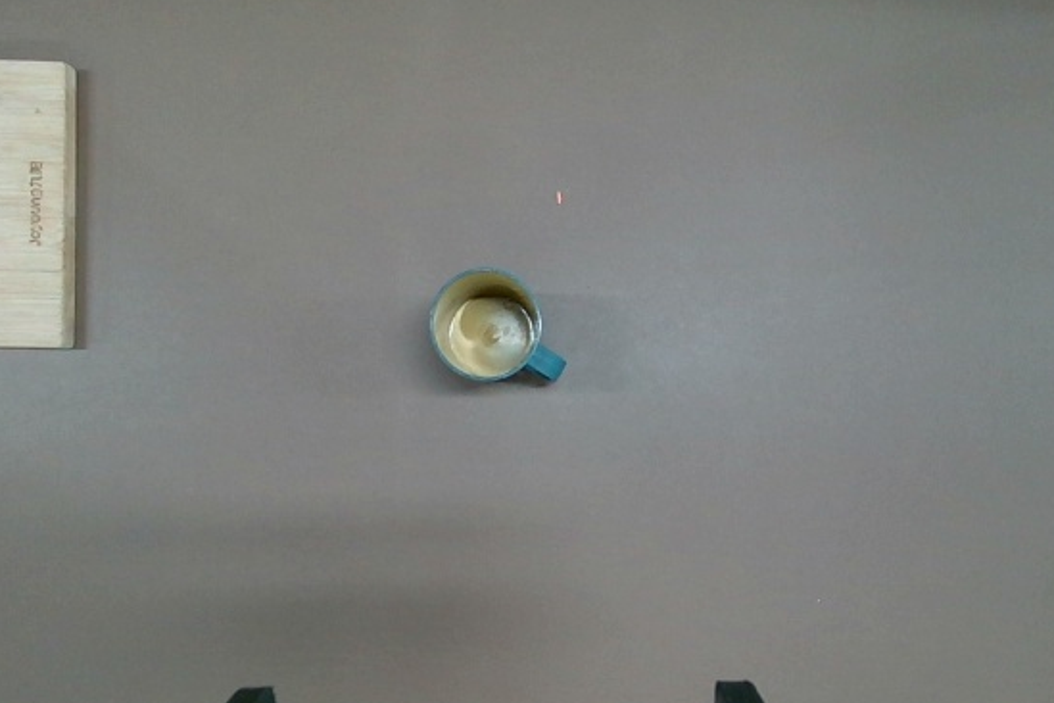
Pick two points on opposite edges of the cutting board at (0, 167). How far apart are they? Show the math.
Physical size ≈ 23.8 cm
Opposite edges: (0, 62), (0, 346)
Size in pixels = 346 - 62 = 284 px
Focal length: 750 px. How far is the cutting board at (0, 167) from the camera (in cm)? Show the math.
Depth = focal length · physical size / size in pixels = 750 · 23.8 / 284 = 62.9 cm
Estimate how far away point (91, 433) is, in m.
0.638
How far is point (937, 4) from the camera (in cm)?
63.8
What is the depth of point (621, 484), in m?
0.642
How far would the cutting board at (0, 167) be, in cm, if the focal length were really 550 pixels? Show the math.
Depth = focal length · physical size / size in pixels = 550 · 23.8 / 284 = 46.1 cm
